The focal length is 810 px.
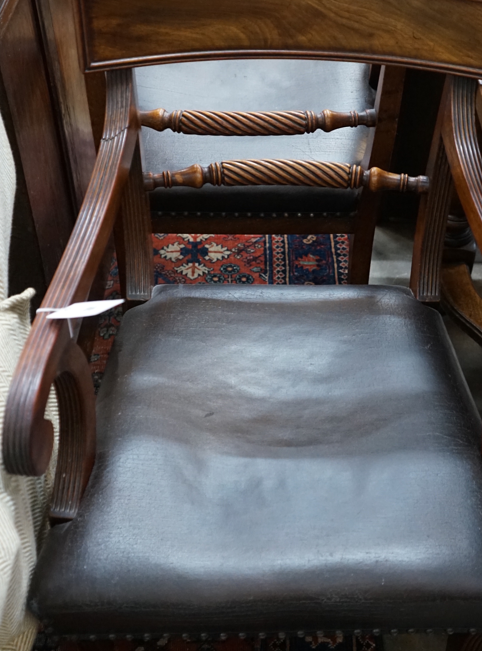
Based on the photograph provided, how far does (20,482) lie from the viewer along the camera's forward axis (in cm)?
84

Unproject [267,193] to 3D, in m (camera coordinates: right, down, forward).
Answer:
(0.04, -0.21, 1.29)

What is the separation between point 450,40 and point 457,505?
0.54m

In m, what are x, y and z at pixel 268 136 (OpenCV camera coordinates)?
(0.04, -0.30, 1.31)

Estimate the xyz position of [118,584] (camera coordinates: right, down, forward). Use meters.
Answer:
(-0.12, 0.26, 0.82)

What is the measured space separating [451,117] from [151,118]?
384 millimetres

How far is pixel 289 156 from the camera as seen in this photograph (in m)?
1.35

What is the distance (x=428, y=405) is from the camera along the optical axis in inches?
38.0

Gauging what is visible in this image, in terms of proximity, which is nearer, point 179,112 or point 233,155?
point 179,112

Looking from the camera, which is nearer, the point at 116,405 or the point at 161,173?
the point at 116,405

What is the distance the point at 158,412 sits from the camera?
0.96 metres

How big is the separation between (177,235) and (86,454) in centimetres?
116

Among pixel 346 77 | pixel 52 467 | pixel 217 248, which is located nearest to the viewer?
pixel 52 467

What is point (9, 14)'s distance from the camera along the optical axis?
3.89 feet

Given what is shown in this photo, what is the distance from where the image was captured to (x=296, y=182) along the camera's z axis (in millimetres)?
1125

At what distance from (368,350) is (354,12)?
0.42 m

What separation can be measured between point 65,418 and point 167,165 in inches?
23.4

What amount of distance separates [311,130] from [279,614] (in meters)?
0.65

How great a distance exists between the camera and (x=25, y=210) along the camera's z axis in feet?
4.40

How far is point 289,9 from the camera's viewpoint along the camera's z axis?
992 millimetres

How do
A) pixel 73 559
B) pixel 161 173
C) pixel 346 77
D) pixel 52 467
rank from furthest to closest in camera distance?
pixel 346 77, pixel 161 173, pixel 52 467, pixel 73 559

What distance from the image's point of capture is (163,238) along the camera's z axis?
2013 mm

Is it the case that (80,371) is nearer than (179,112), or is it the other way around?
(80,371)
